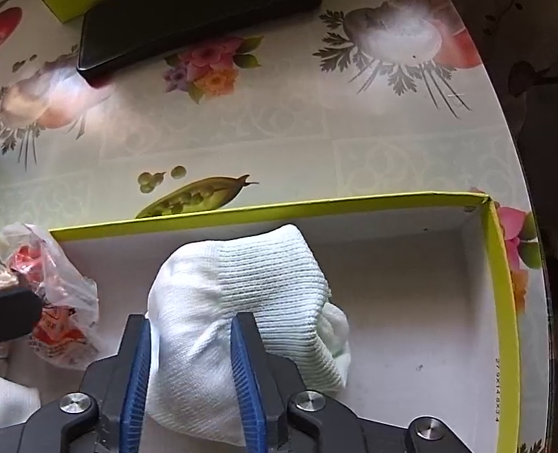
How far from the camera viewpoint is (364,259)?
164 millimetres

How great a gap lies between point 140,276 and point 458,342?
142 millimetres

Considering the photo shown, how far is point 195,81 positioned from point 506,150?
16.9 cm

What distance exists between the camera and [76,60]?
237 millimetres

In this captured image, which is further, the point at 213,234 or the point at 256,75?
the point at 256,75

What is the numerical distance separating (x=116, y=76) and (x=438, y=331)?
0.227 metres

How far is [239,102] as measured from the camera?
20.1cm

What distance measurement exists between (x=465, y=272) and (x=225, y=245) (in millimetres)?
101

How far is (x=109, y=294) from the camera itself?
172 millimetres

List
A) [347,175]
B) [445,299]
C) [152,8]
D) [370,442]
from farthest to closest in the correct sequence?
1. [152,8]
2. [347,175]
3. [445,299]
4. [370,442]

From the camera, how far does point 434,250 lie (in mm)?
160

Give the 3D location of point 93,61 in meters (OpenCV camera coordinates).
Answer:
(-0.115, -0.108, 0.220)

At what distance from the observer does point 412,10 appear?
0.680ft

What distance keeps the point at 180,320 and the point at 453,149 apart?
14.3cm

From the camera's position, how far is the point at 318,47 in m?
0.206

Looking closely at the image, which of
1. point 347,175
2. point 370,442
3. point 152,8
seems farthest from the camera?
point 152,8

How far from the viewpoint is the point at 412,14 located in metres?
0.206

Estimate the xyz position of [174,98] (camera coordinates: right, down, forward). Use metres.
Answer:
(-0.056, -0.072, 0.209)

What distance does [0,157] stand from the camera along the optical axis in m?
0.219

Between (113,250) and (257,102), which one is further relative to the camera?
(257,102)

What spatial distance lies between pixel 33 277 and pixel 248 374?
10.5cm

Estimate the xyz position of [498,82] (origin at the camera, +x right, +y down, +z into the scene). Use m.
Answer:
(0.200, -0.121, 0.297)

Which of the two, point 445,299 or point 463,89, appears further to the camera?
point 463,89
